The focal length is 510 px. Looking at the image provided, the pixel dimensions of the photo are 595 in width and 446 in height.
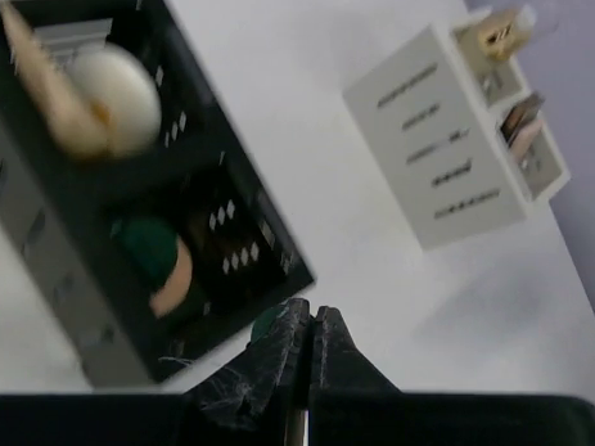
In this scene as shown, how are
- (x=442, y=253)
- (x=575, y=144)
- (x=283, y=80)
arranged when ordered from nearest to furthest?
(x=283, y=80)
(x=442, y=253)
(x=575, y=144)

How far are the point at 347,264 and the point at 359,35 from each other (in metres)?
0.268

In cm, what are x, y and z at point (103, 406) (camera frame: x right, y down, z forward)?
(-1.3, 1.2, 3.4)

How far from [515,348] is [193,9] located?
0.501 m

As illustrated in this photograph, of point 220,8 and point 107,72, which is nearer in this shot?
point 107,72

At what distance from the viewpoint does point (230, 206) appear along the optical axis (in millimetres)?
294

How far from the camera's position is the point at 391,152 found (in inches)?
20.29

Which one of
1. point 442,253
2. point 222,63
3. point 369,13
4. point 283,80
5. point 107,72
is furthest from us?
point 369,13

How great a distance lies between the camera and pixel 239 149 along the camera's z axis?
28.6cm

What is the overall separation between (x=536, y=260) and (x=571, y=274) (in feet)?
0.287

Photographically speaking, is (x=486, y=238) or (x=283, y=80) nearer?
(x=283, y=80)

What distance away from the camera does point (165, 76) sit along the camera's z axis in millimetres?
290

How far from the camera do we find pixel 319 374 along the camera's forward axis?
0.294ft

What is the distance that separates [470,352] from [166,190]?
0.397 meters

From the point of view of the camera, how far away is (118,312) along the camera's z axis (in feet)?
0.744

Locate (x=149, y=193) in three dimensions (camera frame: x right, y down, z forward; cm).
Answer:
(-7.4, -1.4, 26.1)

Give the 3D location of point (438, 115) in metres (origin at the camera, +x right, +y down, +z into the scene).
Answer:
(0.129, -0.098, 0.459)

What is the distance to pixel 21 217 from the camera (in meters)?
0.272

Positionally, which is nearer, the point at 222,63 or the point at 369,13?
the point at 222,63

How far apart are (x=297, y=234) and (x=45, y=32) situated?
25.0 centimetres

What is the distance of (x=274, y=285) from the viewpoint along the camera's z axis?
0.274 m

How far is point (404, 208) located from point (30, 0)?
0.382m

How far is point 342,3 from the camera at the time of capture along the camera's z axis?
574 millimetres
